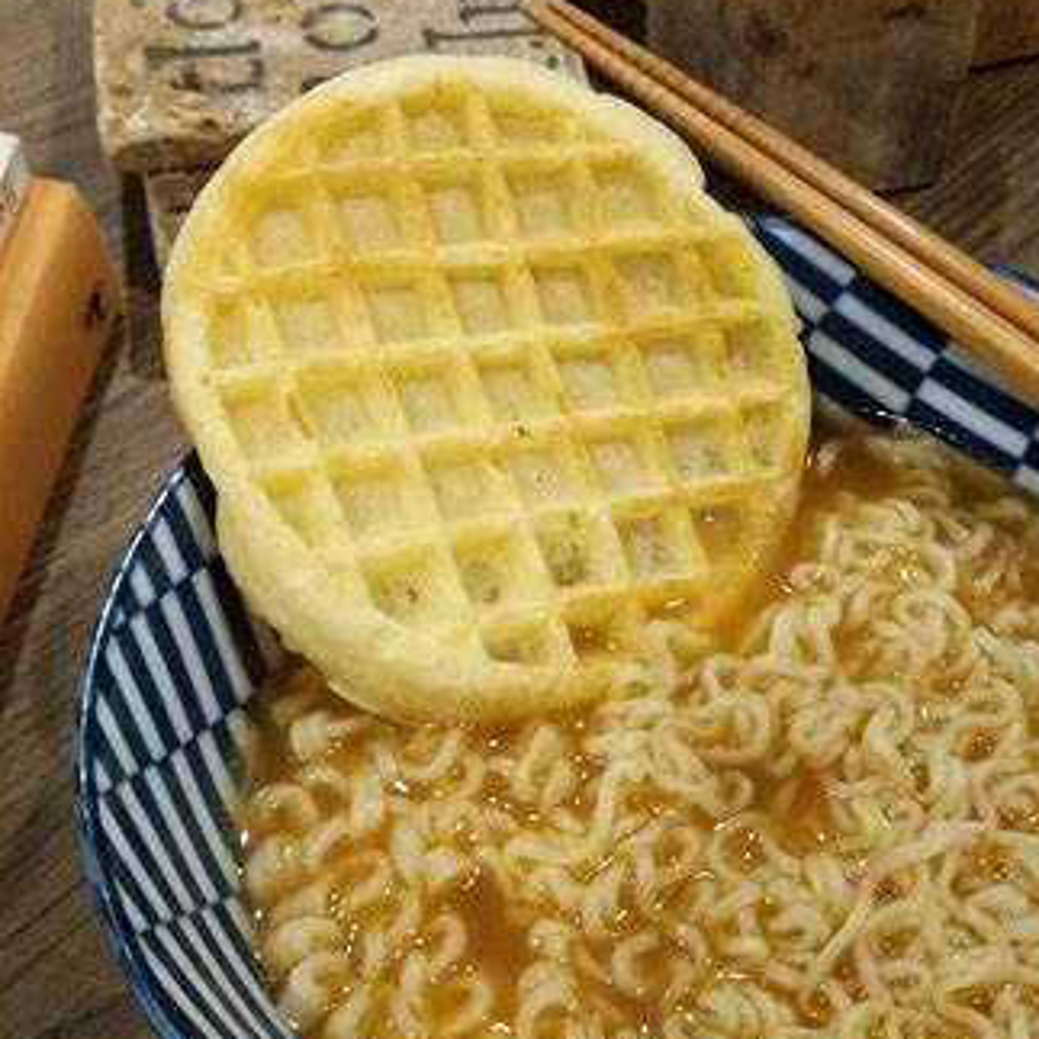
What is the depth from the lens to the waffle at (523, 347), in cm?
30.0
